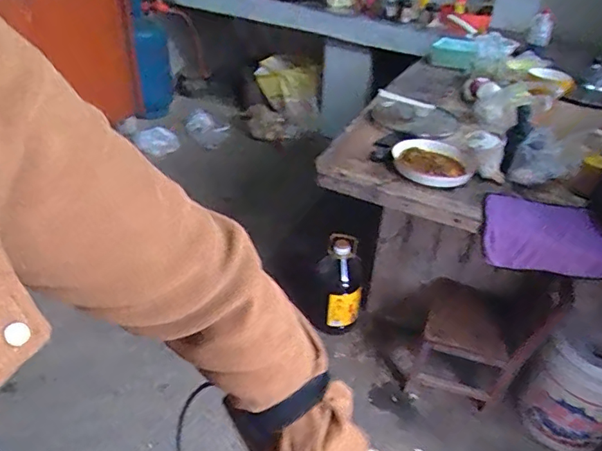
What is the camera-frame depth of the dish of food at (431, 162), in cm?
116.3
